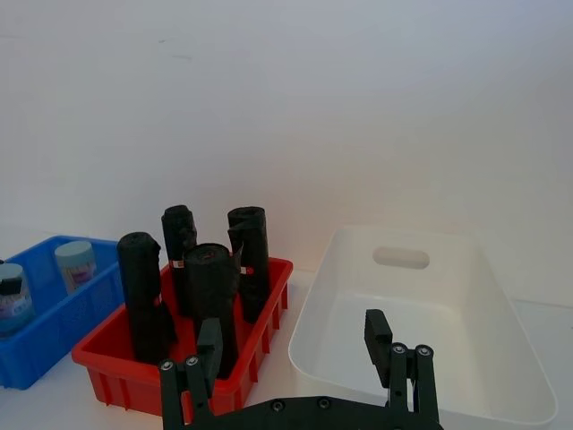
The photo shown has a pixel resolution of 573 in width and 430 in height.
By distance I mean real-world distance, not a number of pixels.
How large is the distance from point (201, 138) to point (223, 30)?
0.17 m

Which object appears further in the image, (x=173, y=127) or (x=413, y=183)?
(x=173, y=127)

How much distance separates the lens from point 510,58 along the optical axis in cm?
43.2

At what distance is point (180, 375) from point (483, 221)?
50.3 centimetres

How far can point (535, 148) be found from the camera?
45.9 centimetres

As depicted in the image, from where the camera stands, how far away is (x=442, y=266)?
496 millimetres

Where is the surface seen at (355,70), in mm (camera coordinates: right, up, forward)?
(98, 201, 486)

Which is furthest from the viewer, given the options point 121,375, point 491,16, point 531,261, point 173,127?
point 173,127

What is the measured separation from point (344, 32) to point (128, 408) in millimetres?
524

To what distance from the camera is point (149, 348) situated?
404 millimetres

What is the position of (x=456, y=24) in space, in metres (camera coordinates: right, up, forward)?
(0.213, 0.238, 0.435)

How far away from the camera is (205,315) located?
0.34 m

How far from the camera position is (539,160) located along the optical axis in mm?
463

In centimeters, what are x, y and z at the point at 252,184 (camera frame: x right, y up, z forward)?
(-5.4, 5.3, 59.4)

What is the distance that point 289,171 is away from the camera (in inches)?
22.35

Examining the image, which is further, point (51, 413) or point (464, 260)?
point (464, 260)

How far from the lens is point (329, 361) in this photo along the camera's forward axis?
1.419 ft

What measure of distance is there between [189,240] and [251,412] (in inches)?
14.32

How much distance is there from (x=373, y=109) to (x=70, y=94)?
53.0cm

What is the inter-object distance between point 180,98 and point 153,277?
1.065 feet

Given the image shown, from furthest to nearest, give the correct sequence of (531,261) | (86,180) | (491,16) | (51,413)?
(86,180)
(531,261)
(491,16)
(51,413)

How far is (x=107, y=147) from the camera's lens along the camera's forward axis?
64.7 centimetres

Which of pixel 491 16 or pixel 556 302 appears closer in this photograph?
pixel 491 16
